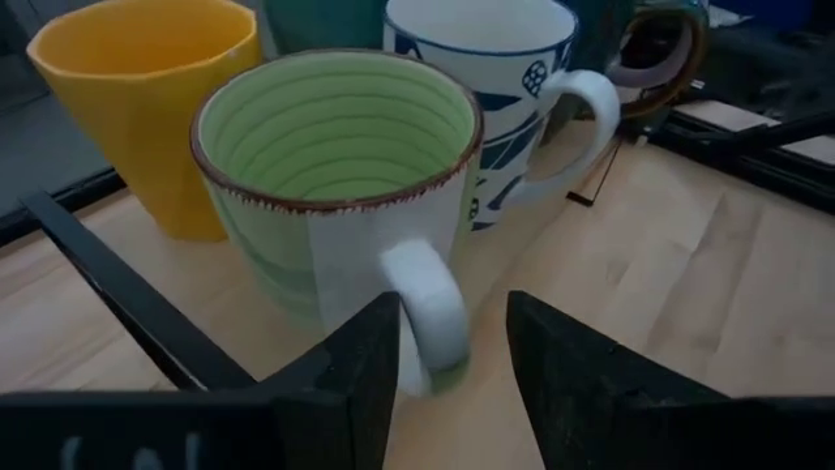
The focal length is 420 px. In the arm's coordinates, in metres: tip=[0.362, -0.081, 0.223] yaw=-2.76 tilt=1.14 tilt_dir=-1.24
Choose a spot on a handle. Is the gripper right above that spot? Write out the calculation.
Handle: pixel (436, 328)
Where the gripper would land: (459, 312)
Offset right in the image ≈ -0.006 m
Offset up in the image ≈ -0.004 m
Image right, in the arm's axes = (cos(yaw), sin(yaw)) = (cos(-2.76), sin(-2.76)) = (-0.928, -0.372)
Image up, in the arm's axes = (-sin(yaw), cos(yaw)) = (0.372, -0.928)
Move = offset right · image right + offset up · image up = -0.006 · (-0.928, -0.372) + (-0.004) · (0.372, -0.928) = (0.004, 0.006) m
New position = tip + move = (0.362, -0.081) + (0.004, 0.006) = (0.366, -0.075) m
Length of the move = √(0.004² + 0.006²) = 0.007 m
Lined up (within 0.02 m)? 0.007 < 0.02, so yes
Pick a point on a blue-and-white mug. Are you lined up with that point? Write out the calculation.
Blue-and-white mug: pixel (509, 52)
Where the gripper would land: (459, 312)
Offset right in the image ≈ 0.018 m
Offset up in the image ≈ 0.092 m
Image right, in the arm's axes = (cos(yaw), sin(yaw)) = (cos(-2.76), sin(-2.76)) = (-0.928, -0.372)
Image up, in the arm's axes = (-sin(yaw), cos(yaw)) = (0.372, -0.928)
Move = offset right · image right + offset up · image up = 0.018 · (-0.928, -0.372) + 0.092 · (0.372, -0.928) = (0.018, -0.092) m
New position = tip + move = (0.362, -0.081) + (0.018, -0.092) = (0.380, -0.173) m
Length of the move = √(0.018² + (-0.092)²) = 0.094 m
Lined up (within 0.02 m)? 0.094 ≥ 0.02, so no
